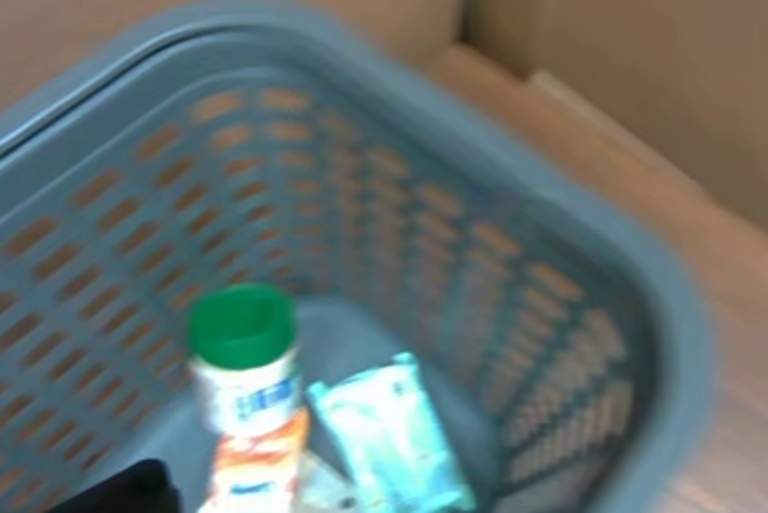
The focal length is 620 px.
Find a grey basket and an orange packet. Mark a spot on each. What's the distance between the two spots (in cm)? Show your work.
Grey basket: pixel (237, 153), depth ≈ 35.9 cm
Orange packet: pixel (258, 460), depth ≈ 41.2 cm
Difference across the image ≈ 19.4 cm
Depth difference = 41.2 - 35.9 = 5.3 cm
Total distance = √(difference across the image² + depth difference²) = √(19.4² + 5.3²) = 20.1 cm
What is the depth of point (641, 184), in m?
0.623
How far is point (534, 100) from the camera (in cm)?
66.3
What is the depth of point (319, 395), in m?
0.455
